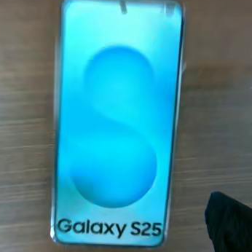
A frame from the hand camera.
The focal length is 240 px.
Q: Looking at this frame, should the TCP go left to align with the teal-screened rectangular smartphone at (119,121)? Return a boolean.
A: false
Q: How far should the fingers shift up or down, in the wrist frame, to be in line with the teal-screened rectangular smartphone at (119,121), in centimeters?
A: 1.2 up
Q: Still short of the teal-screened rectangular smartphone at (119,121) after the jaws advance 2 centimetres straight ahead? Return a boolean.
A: true
